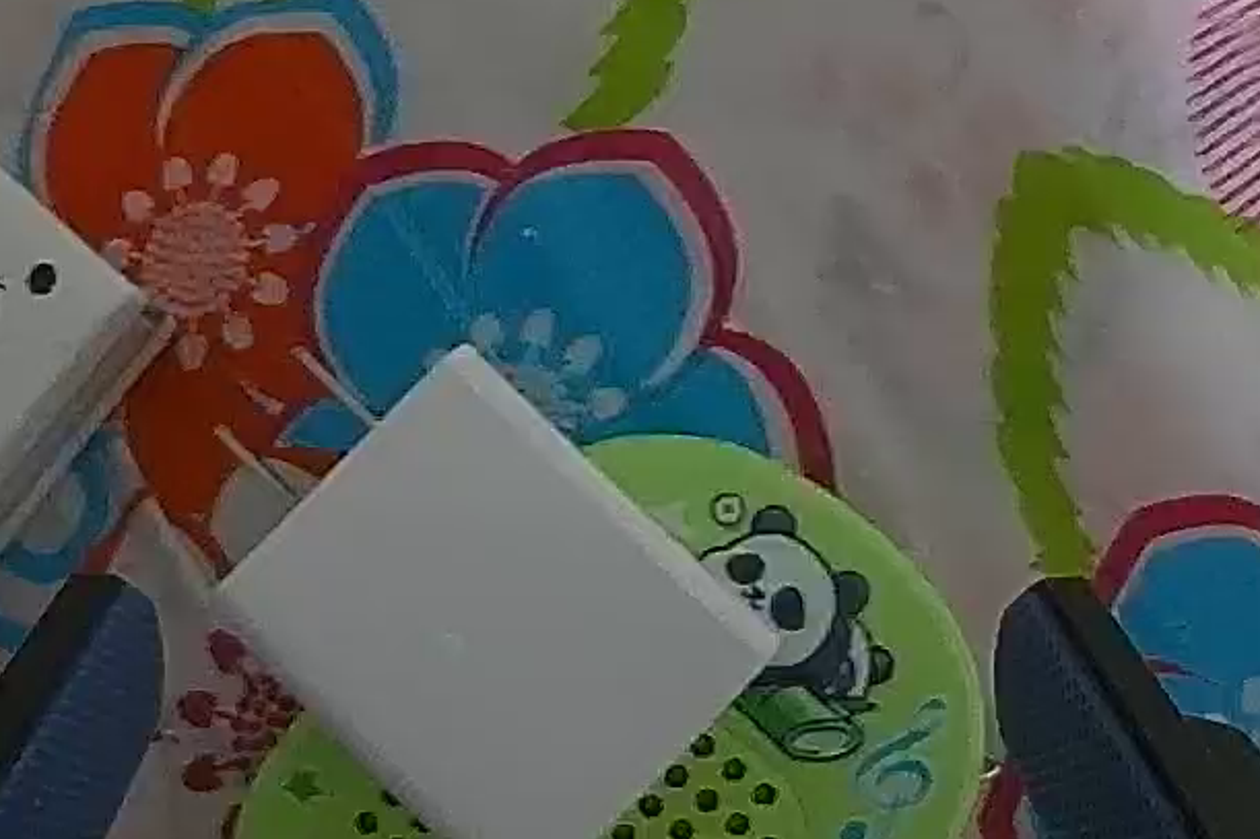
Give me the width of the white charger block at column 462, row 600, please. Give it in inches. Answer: About 1.7 in, judging by the image.
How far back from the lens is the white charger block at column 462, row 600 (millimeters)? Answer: Maybe 123 mm.
